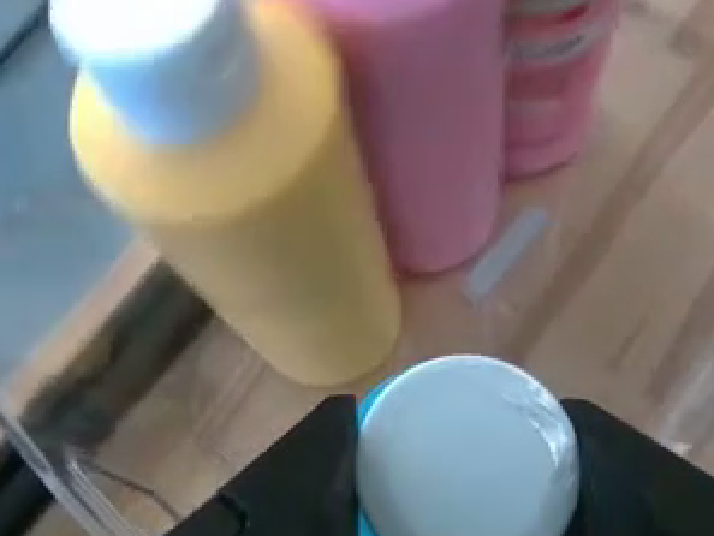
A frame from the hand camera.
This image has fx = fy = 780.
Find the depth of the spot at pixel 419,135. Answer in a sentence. From where the picture was taken, the spot at pixel 419,135 is about 17.2 centimetres away.
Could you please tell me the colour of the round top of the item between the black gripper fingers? White
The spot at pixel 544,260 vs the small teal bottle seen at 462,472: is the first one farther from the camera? Yes
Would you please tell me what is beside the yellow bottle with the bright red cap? The yellow bottle's cap is whitish, not red; a pink bottle is beside it.
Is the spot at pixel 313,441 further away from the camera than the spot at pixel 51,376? No
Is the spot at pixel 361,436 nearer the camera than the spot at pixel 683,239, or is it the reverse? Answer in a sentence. In this photo, of the spot at pixel 361,436 and the spot at pixel 683,239, the one closer to the camera is the spot at pixel 361,436.
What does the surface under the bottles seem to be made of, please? It seems to be made of wood.
